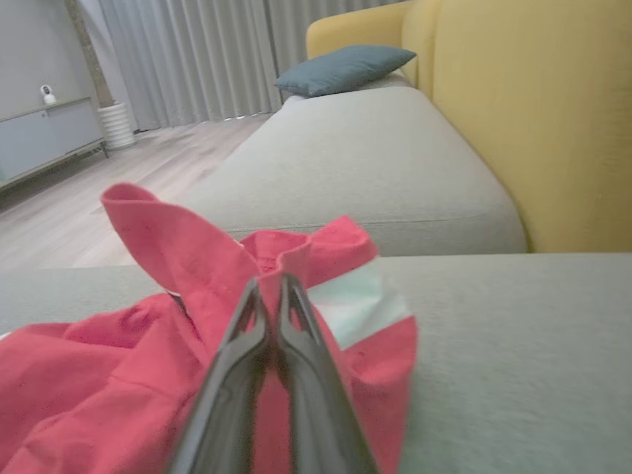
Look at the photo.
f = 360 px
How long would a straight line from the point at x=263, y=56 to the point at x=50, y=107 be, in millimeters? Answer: 1905
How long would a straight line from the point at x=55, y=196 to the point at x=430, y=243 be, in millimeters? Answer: 2390
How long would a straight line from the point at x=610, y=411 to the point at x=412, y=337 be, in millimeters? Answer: 102
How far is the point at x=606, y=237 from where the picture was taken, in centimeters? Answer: 42.4
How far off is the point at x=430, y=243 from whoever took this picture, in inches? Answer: 19.3
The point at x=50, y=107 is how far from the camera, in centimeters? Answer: 228.7
